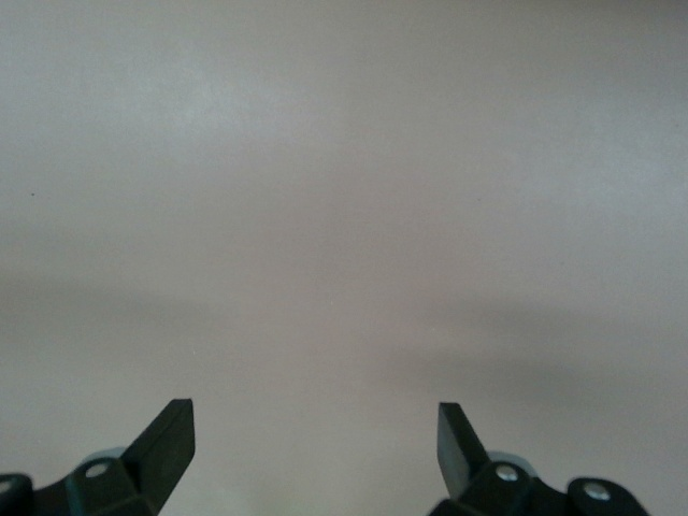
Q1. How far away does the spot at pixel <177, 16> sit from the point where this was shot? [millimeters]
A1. 477 millimetres

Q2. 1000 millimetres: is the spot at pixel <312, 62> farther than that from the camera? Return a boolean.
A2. False

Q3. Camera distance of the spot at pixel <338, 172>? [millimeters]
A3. 499 millimetres

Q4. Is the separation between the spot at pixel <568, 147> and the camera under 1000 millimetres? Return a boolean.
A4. True

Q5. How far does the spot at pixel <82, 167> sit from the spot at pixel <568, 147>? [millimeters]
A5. 589 millimetres

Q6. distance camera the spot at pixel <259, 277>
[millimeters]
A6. 527 millimetres

